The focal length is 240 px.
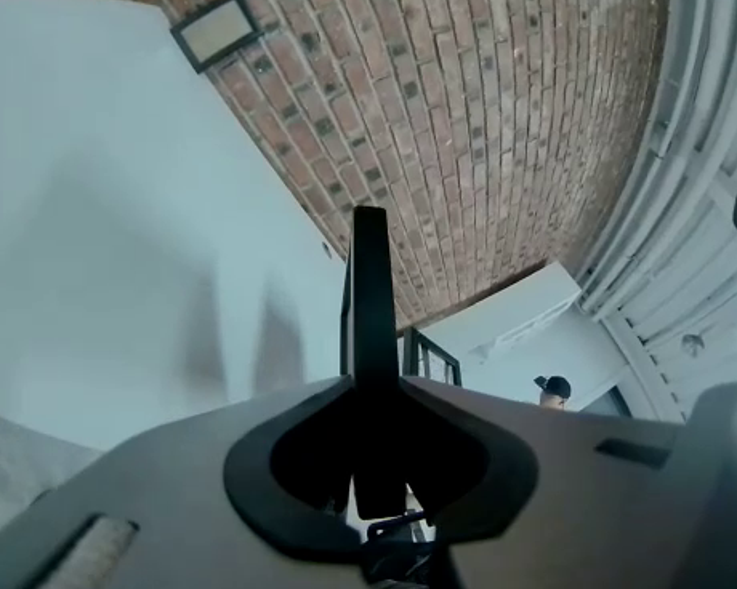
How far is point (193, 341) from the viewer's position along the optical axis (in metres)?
0.193

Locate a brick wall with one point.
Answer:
[494, 44]

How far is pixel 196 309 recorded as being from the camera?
8.17 inches

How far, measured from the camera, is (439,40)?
14.77 inches

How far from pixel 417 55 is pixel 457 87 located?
0.149 metres

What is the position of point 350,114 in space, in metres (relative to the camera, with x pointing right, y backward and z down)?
(-0.047, -0.496, -0.441)

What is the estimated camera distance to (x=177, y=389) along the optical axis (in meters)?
0.161

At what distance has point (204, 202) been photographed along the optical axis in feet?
0.863

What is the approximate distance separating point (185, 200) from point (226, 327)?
15.5cm

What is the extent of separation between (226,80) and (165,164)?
0.346m

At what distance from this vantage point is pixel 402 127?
556mm

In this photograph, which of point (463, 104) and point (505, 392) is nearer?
point (463, 104)

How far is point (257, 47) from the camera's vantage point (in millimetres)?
318

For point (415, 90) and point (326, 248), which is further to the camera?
point (326, 248)

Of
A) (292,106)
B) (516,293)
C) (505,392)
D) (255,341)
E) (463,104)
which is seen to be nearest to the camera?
(255,341)

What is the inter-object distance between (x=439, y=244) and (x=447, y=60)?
707mm

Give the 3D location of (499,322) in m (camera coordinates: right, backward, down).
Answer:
(0.811, -1.419, 0.191)

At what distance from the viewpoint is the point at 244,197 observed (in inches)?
14.50
